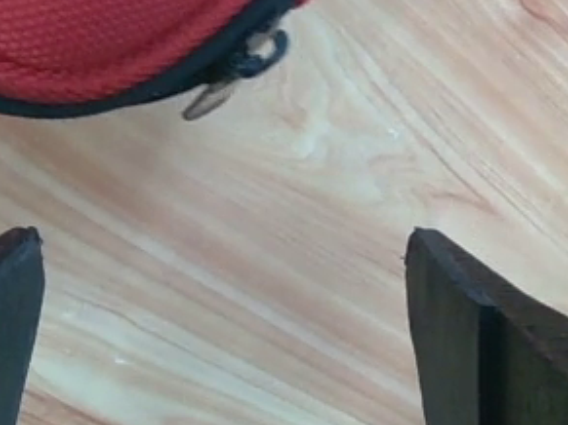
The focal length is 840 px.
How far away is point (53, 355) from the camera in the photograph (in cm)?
22.9

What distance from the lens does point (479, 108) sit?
10.82 inches

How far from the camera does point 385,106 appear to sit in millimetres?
258

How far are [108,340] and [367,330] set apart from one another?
0.282 ft

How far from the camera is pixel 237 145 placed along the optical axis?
239mm

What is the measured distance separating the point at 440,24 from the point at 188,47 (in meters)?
0.153

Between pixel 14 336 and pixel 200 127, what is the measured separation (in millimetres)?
110

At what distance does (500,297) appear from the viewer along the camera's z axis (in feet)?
0.369

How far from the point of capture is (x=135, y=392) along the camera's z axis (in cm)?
24.3

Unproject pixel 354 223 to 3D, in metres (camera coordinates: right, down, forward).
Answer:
(0.021, 0.003, 0.263)

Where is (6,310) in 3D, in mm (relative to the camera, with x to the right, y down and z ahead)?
(-43, 15, 129)

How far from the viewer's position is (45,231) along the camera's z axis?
0.220 meters

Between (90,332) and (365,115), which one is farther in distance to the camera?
(365,115)

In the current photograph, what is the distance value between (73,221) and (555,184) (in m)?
0.169

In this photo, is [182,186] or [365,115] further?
[365,115]

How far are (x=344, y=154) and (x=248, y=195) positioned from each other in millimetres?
33

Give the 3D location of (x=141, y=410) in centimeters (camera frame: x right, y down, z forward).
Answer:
(-4.1, 5.6, 24.6)

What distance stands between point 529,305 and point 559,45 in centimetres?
19.9

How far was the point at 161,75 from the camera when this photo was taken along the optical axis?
12.5 cm

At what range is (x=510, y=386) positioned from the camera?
9.2cm
